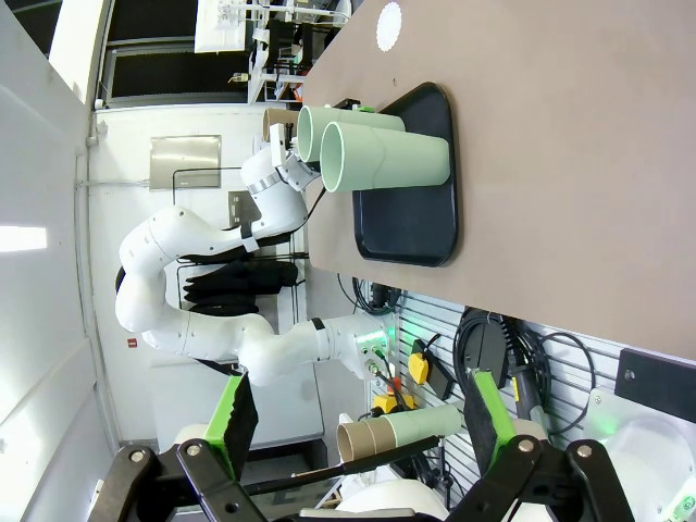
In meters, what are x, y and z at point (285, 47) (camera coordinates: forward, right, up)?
(2.824, -0.532, 1.832)

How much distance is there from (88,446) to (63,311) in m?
1.318

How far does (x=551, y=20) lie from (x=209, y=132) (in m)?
4.122

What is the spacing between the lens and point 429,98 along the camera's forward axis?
0.524 meters

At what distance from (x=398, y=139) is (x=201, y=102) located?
4.148 m

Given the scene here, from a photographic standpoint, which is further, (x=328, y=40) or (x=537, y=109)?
(x=328, y=40)

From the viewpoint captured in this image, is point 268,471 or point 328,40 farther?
point 268,471

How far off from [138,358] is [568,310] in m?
4.346

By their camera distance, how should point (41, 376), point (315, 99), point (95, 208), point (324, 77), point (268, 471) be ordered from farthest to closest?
point (268, 471)
point (95, 208)
point (41, 376)
point (315, 99)
point (324, 77)

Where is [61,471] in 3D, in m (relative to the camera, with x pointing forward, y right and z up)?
(2.203, -2.287, -1.579)

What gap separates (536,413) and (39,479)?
2.857 metres

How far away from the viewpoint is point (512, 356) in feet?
1.872

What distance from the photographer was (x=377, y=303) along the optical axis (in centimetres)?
101.5

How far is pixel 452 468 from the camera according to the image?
76.6 cm

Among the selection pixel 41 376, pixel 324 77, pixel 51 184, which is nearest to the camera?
pixel 324 77

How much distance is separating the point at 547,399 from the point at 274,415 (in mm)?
4461

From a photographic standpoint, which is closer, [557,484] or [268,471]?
[557,484]

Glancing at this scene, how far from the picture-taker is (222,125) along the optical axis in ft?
12.732

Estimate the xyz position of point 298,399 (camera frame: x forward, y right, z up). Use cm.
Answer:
(459.3, -63.3, -155.4)

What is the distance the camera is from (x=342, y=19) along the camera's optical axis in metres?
2.729

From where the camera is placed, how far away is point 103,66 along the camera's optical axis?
11.329ft

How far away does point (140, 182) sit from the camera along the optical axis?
11.951ft

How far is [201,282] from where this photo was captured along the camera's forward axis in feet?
12.066
